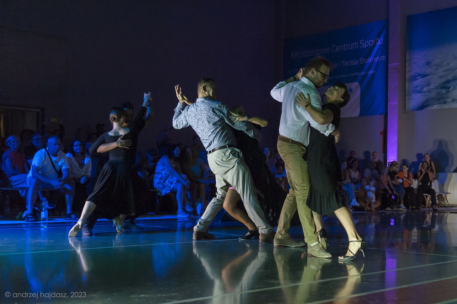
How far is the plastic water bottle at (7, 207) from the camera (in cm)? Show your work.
Opposite edges: (7, 195), (6, 217)
True span ≈ 35.6 cm
Span in the image = sqrt((7 - 6)^2 + (217 - 195)^2) = 22 px
Focal length ≈ 510 px
Distance from the camera = focal length * true span / span in the image = 510 * 35.6 / 22 = 825.3 cm
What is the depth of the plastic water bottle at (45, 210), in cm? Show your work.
Opposite edges: (45, 197), (44, 220)
True span ≈ 34.6 cm
Span in the image = sqrt((45 - 44)^2 + (220 - 197)^2) = 23 px
Distance from the camera = focal length * true span / span in the image = 510 * 34.6 / 23 = 767.2 cm
